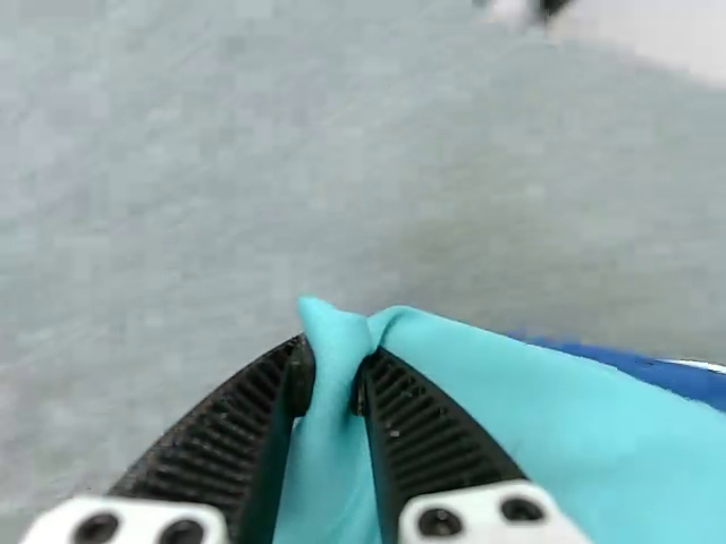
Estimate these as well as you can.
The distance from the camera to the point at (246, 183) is 26.5 cm.
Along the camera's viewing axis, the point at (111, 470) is 22.8 cm out.
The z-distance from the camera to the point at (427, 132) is 29.5 cm.
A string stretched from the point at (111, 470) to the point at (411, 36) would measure 27.6 cm.
